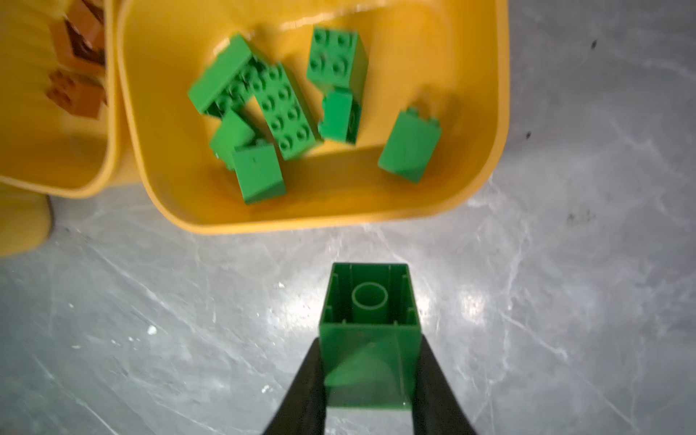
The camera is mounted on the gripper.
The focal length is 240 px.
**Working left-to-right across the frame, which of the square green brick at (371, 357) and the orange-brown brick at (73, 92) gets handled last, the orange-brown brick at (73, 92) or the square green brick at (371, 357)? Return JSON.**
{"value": "the square green brick"}

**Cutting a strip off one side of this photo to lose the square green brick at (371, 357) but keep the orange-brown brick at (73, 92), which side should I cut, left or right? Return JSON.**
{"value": "right"}

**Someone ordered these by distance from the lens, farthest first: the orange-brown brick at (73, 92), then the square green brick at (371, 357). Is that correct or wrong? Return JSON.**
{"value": "correct"}

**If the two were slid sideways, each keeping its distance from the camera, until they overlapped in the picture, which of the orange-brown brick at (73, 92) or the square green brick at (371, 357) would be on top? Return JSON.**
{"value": "the square green brick"}

